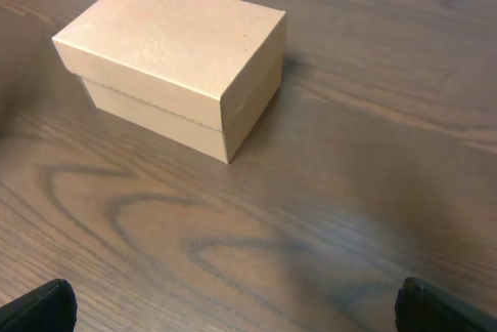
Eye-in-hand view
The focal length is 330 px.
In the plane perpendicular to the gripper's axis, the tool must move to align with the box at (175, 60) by 52 mm left and 47 mm up.
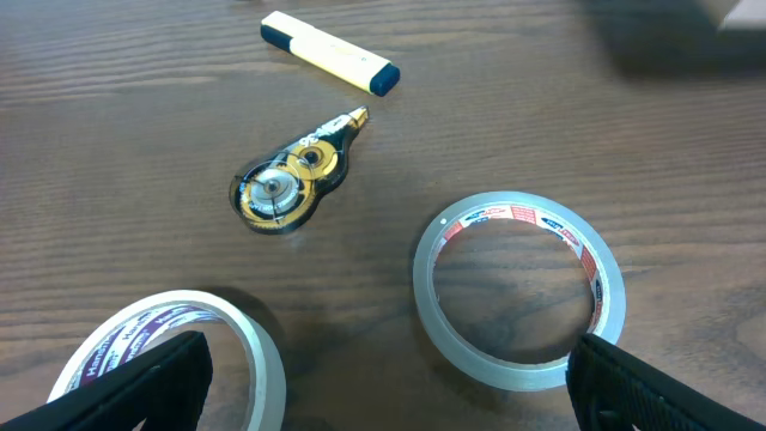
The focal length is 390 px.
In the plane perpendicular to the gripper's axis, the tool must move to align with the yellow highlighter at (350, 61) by 23 mm left and 51 mm up.
